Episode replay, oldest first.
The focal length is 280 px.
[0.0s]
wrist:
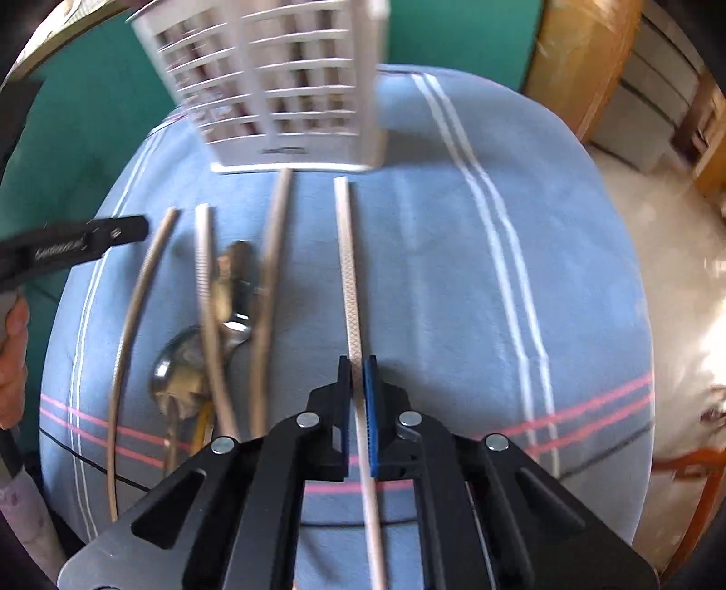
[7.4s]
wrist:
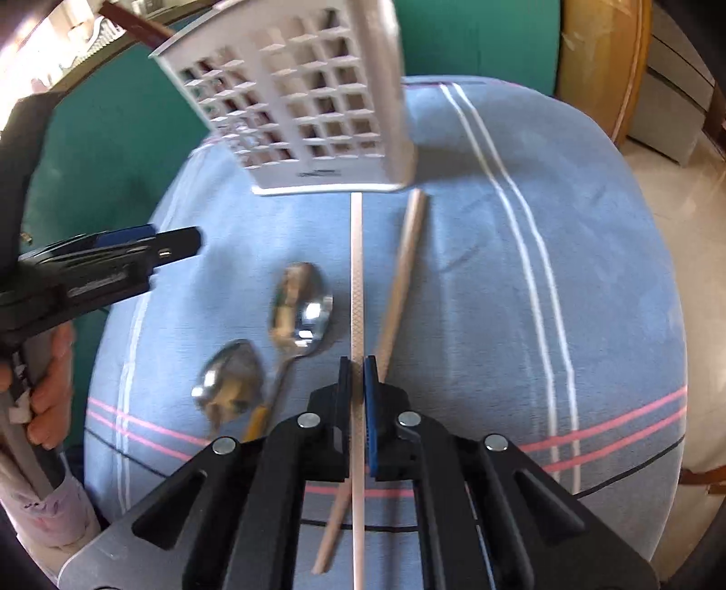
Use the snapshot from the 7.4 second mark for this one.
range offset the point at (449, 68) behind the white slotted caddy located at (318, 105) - 88.7 cm
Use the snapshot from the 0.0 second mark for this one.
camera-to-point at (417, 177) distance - 17.4 cm
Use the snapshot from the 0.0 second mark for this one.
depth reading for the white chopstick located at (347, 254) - 15.0 cm
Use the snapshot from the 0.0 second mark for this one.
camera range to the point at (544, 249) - 14.8 cm
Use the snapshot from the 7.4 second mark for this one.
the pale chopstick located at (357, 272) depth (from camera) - 14.1 cm
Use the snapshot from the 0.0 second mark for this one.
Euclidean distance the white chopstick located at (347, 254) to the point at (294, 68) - 11.6 cm
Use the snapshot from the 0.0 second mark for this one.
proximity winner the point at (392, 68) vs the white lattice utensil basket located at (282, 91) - the white lattice utensil basket located at (282, 91)
